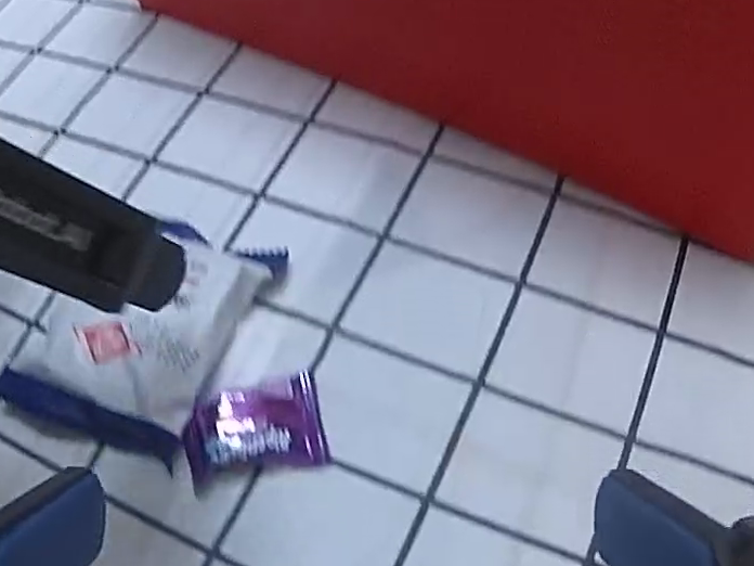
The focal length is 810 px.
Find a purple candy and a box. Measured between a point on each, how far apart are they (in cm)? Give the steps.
Purple candy: pixel (271, 423), depth: about 23.1 cm
Box: pixel (662, 80), depth: about 21.0 cm
Gap in the image plane: about 14.7 cm
Depth gap = 23.1 - 21.0 = 2.1 cm
Straight-line distance = sqrt(gap in the image plane^2 + depth gap^2) = sqrt(14.7^2 + 2.1^2) = 14.8 cm
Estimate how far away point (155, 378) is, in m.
0.23
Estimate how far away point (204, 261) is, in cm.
24.8
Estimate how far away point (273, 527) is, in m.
0.22
